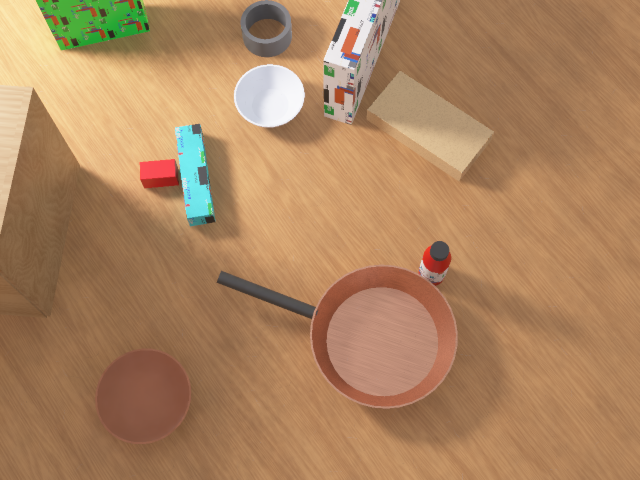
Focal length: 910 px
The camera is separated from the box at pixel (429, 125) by 1.62 metres.
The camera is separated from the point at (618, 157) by 1.64 metres.
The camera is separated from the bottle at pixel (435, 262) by 1.46 metres.
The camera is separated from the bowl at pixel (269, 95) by 1.68 metres.
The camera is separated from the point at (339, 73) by 1.51 metres.
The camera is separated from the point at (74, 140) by 1.66 metres.
